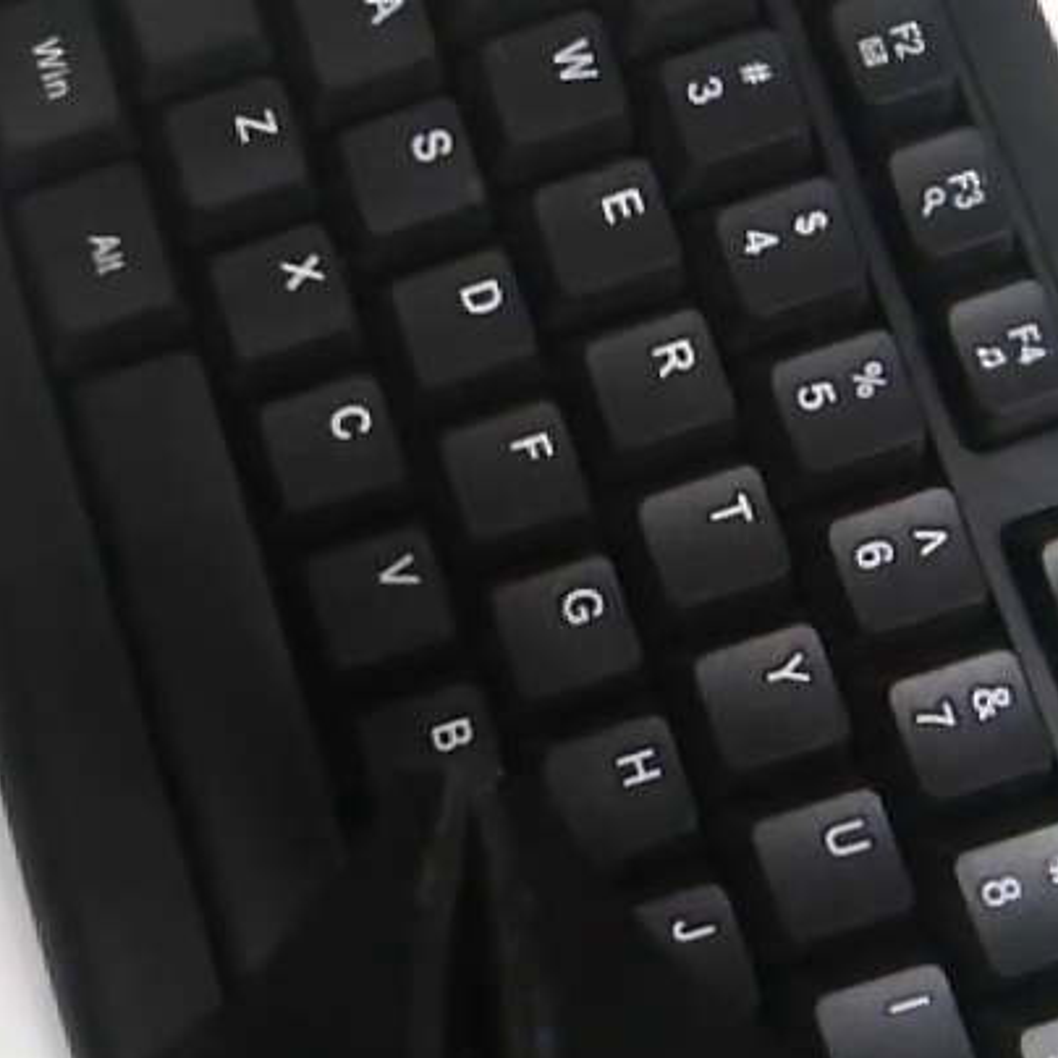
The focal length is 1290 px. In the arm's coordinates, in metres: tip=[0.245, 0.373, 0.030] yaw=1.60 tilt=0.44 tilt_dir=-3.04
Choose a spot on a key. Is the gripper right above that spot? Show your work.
Key: pixel (902, 1054)
Going straight down, the gripper lands at: (470, 898)
Error right in the picture ~ 0.046 m
Error up in the picture ~ -0.014 m
Picture right, in the arm's axes = (cos(yaw), sin(yaw)) = (cos(1.60), sin(1.60)) = (-0.029, 1.000)
Picture up, in the arm's axes = (-sin(yaw), cos(yaw)) = (-1.000, -0.029)
Move = error right * picture right + error up * picture up = 0.046 * (-0.029, 1.000) + (-0.014) * (-1.000, -0.029) = (0.013, 0.046) m
Target = tip + move = (0.245, 0.373) + (0.013, 0.046) = (0.258, 0.419) m
Length of the move = sqrt(0.013**2 + 0.046**2) = 0.048 m
Lined up (within 0.02 m)? 0.048 >= 0.02, so no
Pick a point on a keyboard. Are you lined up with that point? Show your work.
Keyboard: pixel (656, 407)
Going straight down, the gripper lands at: (470, 898)
Error right in the picture ~ 0.021 m
Error up in the picture ~ 0.055 m
Picture right, in the arm's axes = (cos(yaw), sin(yaw)) = (cos(1.60), sin(1.60)) = (-0.029, 1.000)
Picture up, in the arm's axes = (-sin(yaw), cos(yaw)) = (-1.000, -0.029)
Move = error right * picture right + error up * picture up = 0.021 * (-0.029, 1.000) + 0.055 * (-1.000, -0.029) = (-0.056, 0.019) m
Target = tip + move = (0.245, 0.373) + (-0.056, 0.019) = (0.189, 0.392) m
Length of the move = sqrt((-0.056)**2 + 0.019**2) = 0.059 m
Lined up (within 0.02 m)? 0.059 >= 0.02, so no
